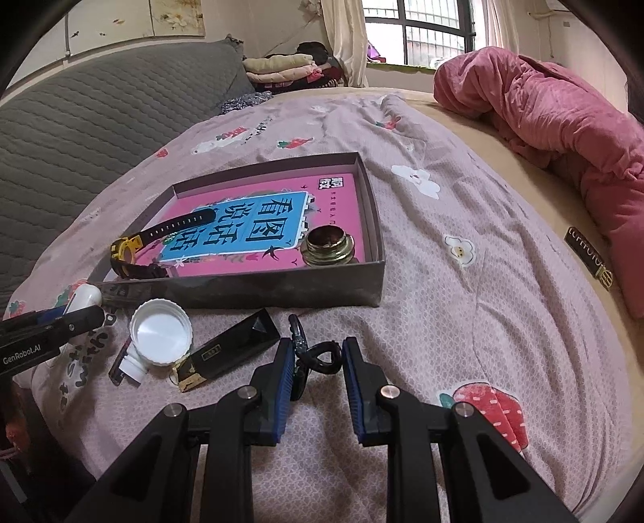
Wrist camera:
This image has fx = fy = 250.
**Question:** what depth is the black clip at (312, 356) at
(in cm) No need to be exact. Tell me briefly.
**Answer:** About 12cm from the camera.

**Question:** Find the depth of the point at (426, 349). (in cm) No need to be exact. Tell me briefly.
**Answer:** About 14cm.

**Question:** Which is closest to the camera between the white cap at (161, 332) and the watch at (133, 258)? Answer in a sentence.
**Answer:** That would be the white cap.

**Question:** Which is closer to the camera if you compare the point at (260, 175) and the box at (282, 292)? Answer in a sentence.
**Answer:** The closer one is the box at (282, 292).

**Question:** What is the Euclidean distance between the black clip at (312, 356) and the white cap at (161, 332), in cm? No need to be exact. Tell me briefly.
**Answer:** About 12cm.

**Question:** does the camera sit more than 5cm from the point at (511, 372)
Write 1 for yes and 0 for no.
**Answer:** 1

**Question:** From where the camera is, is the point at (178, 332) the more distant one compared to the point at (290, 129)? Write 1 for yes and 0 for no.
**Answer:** 0

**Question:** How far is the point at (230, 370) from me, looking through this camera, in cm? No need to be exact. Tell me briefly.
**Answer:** Looks like 15cm.

